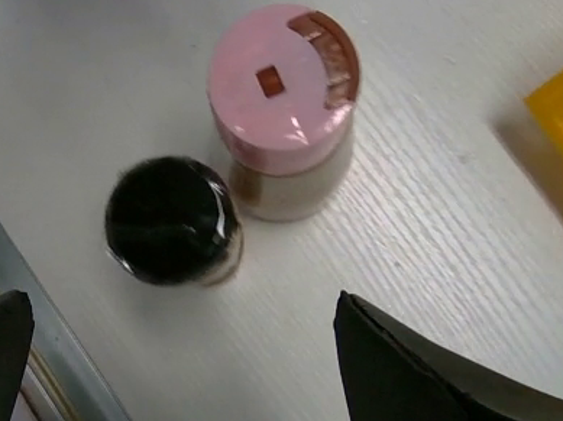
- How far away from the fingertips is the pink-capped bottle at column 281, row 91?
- 7.1 centimeters
